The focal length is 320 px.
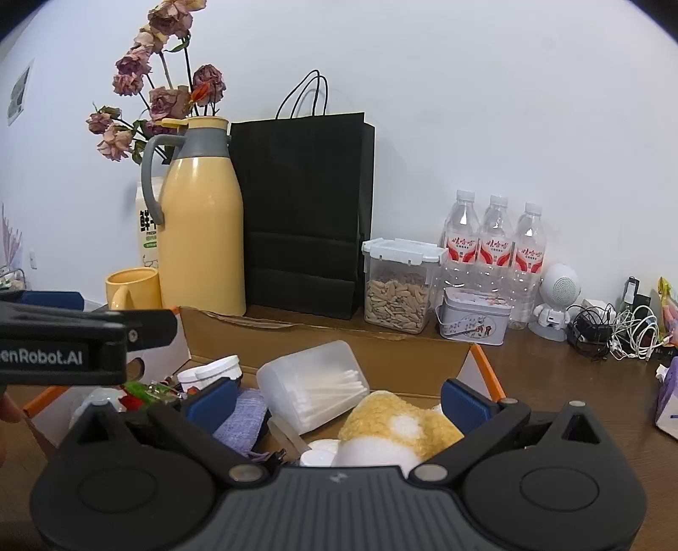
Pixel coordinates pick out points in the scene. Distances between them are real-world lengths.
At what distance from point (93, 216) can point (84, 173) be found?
165mm

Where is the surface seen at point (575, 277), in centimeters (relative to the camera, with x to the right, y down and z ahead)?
(41.5, -5.0, 44.1)

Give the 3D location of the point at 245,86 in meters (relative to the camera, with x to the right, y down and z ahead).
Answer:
(-0.201, -0.469, 0.534)

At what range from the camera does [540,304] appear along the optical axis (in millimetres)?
506

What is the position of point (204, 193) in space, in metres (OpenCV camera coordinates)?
(-0.184, -0.152, 0.382)

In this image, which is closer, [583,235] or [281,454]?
[281,454]

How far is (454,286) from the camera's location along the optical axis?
506 mm

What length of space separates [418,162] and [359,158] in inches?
5.91

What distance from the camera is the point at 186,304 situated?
41.9cm

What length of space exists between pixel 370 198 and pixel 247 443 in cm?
43.6

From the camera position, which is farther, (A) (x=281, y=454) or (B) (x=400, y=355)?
(B) (x=400, y=355)

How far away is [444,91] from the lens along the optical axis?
1.485 ft

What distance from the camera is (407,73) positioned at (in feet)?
1.499

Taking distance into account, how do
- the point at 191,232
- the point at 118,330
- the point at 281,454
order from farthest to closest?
the point at 191,232
the point at 281,454
the point at 118,330

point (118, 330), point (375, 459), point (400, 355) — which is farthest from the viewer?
point (400, 355)

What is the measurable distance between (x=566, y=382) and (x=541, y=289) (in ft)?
0.664

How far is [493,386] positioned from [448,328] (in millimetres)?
239

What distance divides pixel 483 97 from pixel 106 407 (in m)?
0.640

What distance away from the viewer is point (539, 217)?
1.496 ft

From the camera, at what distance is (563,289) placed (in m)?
0.448

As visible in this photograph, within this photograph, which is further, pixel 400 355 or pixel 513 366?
pixel 513 366

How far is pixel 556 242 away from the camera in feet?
1.594

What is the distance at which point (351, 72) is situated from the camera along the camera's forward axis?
1.575 feet
